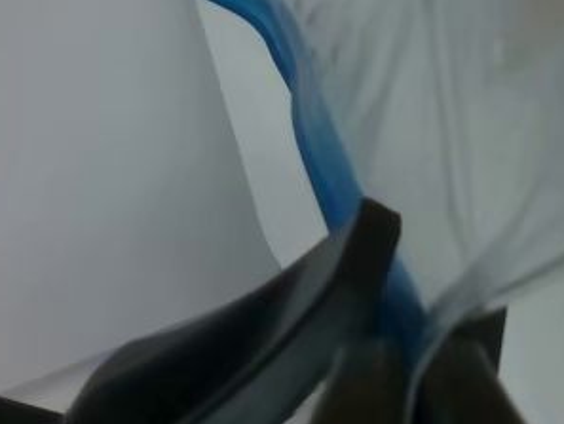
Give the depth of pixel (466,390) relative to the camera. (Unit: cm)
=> About 10.2 centimetres
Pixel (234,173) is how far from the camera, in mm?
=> About 762 millimetres
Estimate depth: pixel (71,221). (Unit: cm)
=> About 75.0 centimetres
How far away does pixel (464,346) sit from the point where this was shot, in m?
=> About 0.113 metres
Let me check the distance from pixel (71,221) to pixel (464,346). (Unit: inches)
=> About 25.8 inches
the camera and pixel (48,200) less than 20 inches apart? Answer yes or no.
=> No
